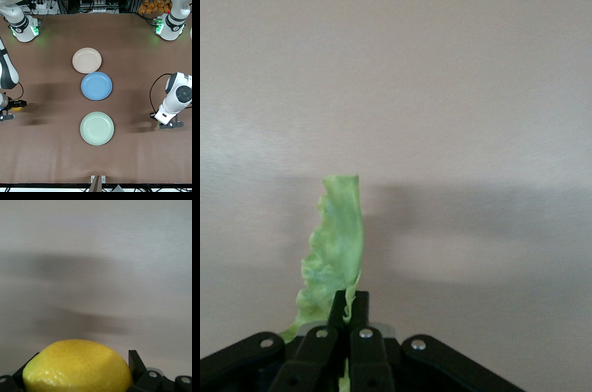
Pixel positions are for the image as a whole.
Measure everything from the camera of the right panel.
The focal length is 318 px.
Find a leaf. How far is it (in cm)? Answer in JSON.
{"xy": [337, 246], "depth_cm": 15.4}
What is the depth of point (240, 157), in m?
0.193
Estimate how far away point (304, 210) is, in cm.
19.5
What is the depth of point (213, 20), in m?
0.188
